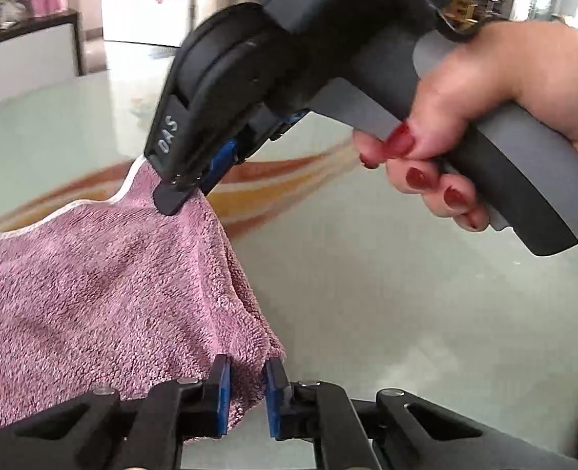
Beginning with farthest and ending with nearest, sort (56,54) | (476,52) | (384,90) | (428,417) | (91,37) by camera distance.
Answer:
1. (91,37)
2. (56,54)
3. (384,90)
4. (476,52)
5. (428,417)

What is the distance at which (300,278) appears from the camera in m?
0.270

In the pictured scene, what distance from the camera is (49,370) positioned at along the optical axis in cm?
16.5

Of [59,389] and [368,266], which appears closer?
[59,389]

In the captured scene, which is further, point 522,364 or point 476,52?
point 522,364

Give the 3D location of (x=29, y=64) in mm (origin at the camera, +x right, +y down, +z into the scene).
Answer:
(-1018, -735, 1190)

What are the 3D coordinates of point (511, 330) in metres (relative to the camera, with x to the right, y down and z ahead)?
(0.182, 0.071, 0.266)

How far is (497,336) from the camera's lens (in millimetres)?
258

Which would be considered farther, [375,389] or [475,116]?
[375,389]

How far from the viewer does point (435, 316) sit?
10.35 inches

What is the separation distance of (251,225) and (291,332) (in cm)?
10.1

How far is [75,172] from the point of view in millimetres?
324

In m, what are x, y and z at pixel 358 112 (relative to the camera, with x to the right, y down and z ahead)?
(0.032, -0.055, 0.164)

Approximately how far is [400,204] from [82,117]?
38.1 centimetres

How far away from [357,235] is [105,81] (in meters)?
0.448

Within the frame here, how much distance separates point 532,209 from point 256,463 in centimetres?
17.4

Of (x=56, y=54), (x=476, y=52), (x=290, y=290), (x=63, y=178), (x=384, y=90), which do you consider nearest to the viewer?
(x=476, y=52)

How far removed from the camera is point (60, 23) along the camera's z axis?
1181mm

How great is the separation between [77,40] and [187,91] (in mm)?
1605

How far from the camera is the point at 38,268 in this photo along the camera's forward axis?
21.3 cm

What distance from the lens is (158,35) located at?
230.5 centimetres

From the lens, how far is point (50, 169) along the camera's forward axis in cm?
32.4
